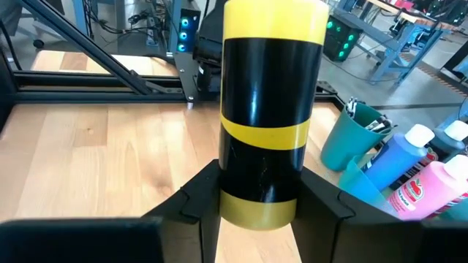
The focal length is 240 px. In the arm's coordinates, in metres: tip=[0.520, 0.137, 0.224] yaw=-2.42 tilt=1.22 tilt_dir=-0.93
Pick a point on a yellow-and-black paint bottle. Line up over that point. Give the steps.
Yellow-and-black paint bottle: at (266, 109)
Spot straight below the gripper: (255, 170)
Error right in the image ≈ -0.009 m, ignoring height (the point only appears right of the landing spot because of the viewpoint)
Error up in the image ≈ -0.010 m, ignoring height (the point only appears above the landing spot because of the viewpoint)
Image right, in the arm's axes = (cos(yaw), sin(yaw)) = (cos(-2.42), sin(-2.42)) = (-0.751, -0.661)
Image up, in the arm's axes = (-sin(yaw), cos(yaw)) = (0.661, -0.751)
Move = error right · image right + error up · image up = -0.009 · (-0.751, -0.661) + (-0.010) · (0.661, -0.751) = (0.000, 0.013) m
Goal = tip + move = (0.520, 0.137) + (0.000, 0.013) = (0.520, 0.150) m
Distance to move = √(0.000² + 0.013²) = 0.013 m
Lined up before moving (within 0.02 m)? 0.013 < 0.02, so yes
